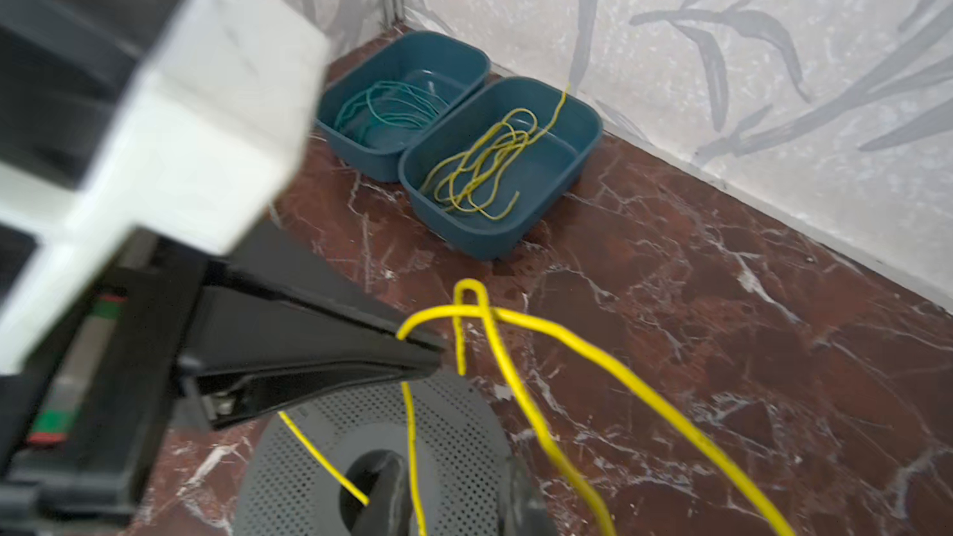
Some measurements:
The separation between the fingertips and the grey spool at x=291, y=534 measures 10.6 inches.
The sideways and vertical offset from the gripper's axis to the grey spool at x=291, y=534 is 4.1 inches to the left and 8.6 inches down.
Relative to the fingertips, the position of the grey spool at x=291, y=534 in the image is lower.
